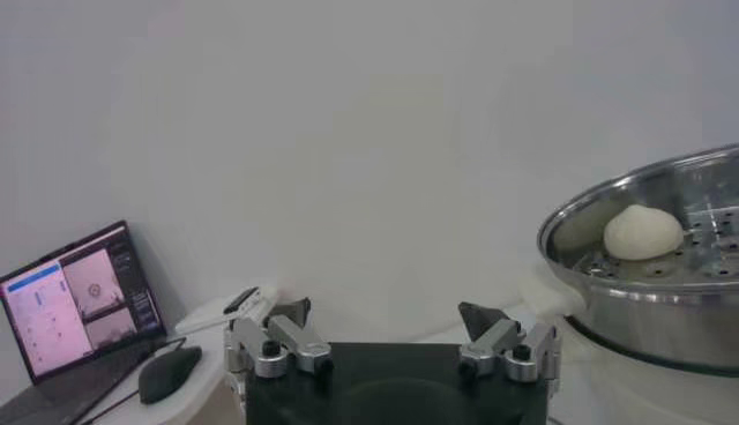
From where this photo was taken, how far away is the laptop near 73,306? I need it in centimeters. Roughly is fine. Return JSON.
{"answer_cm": 79}
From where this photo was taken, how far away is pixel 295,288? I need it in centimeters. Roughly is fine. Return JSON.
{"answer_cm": 76}
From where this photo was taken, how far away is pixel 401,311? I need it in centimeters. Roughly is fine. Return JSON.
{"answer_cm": 74}
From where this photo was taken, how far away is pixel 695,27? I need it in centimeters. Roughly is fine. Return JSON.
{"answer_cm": 56}
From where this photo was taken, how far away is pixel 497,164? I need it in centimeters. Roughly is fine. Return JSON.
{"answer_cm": 66}
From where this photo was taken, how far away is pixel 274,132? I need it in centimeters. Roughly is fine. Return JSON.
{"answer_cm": 70}
